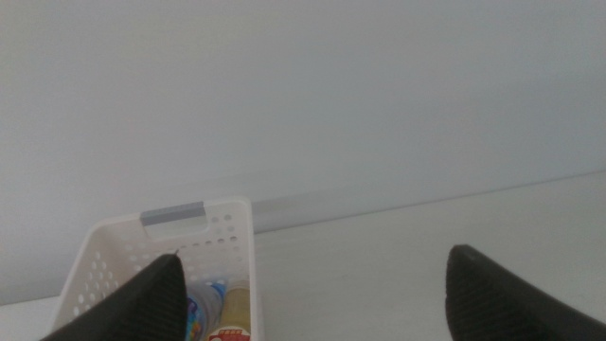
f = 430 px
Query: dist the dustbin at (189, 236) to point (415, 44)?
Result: approx. 0.36 m
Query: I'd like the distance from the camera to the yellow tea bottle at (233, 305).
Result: approx. 0.51 m
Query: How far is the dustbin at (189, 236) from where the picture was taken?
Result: approx. 0.52 m
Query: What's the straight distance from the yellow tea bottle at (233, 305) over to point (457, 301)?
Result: approx. 0.44 m
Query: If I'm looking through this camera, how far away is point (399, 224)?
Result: approx. 0.64 m
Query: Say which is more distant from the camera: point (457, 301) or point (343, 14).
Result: point (343, 14)
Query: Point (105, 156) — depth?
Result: approx. 0.56 m
